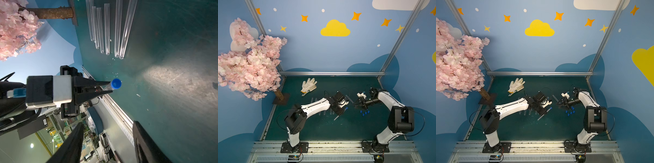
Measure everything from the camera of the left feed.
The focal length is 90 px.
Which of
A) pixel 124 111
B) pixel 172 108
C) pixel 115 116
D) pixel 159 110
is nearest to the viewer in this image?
pixel 172 108

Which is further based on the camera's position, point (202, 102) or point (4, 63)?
point (4, 63)

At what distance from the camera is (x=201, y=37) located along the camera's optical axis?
0.123 meters

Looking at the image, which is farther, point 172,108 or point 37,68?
point 37,68

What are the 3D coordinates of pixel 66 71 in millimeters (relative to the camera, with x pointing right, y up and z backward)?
(-84, 19, -178)

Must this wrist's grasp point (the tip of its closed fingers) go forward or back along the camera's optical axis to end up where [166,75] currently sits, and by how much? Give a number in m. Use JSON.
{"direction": "forward", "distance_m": 0.084}

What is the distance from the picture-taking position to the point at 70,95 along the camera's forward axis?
10.6 centimetres

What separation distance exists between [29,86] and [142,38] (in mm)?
212

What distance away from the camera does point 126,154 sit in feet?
1.695

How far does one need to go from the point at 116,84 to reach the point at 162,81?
0.319ft

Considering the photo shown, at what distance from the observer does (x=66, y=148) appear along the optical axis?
6.9 centimetres

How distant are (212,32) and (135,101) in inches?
8.54

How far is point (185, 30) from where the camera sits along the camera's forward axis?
0.443ft

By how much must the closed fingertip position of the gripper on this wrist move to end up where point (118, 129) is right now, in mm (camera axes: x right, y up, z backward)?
(53, -189, -398)

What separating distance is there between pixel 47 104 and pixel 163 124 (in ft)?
0.807

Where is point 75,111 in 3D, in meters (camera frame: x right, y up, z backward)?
(-0.061, -0.052, -0.171)

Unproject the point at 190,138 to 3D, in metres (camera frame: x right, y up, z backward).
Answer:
(0.154, -0.102, -0.186)

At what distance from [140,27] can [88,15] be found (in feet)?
1.004

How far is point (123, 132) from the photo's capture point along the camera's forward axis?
0.452 meters

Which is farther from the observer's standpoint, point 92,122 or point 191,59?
point 92,122

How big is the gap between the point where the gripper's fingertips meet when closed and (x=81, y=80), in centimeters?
10.5

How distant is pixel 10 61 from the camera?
57.8cm

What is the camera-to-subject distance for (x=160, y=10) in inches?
6.00

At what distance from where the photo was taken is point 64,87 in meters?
0.104

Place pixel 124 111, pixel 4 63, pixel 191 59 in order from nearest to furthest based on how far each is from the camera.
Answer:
pixel 191 59
pixel 124 111
pixel 4 63

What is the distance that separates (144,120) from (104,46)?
27.7 centimetres

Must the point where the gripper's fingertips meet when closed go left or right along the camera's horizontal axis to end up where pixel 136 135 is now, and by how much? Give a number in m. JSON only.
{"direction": "right", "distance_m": 0.028}
